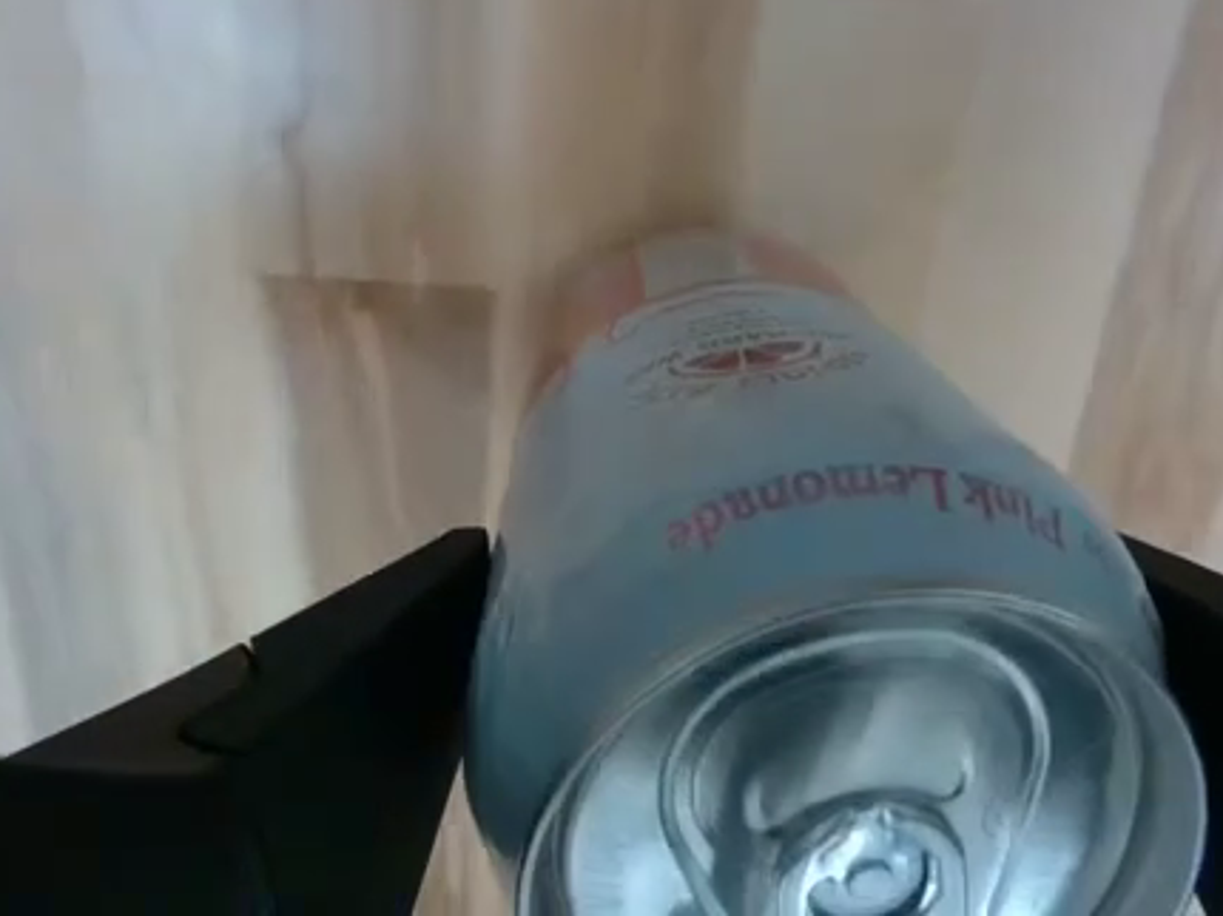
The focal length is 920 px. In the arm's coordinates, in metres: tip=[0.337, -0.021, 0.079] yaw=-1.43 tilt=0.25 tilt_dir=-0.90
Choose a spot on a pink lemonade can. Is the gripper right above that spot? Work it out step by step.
Pink lemonade can: at (820, 576)
Where the gripper would land: (784, 573)
Offset right in the image ≈ -0.009 m, ignoring height (the point only appears right of the landing spot because of the viewpoint)
Offset up in the image ≈ 0.015 m
Image right, in the arm's axes = (cos(yaw), sin(yaw)) = (cos(-1.43), sin(-1.43)) = (0.140, -0.990)
Image up, in the arm's axes = (-sin(yaw), cos(yaw)) = (0.990, 0.140)
Move = offset right × image right + offset up × image up = -0.009 × (0.140, -0.990) + 0.015 × (0.990, 0.140) = (0.014, 0.011) m
New position = tip + move = (0.337, -0.021) + (0.014, 0.011) = (0.351, -0.010) m
Length of the move = √(0.014² + 0.011²) = 0.018 m
Lined up (within 0.02 m)? 0.018 < 0.02, so yes
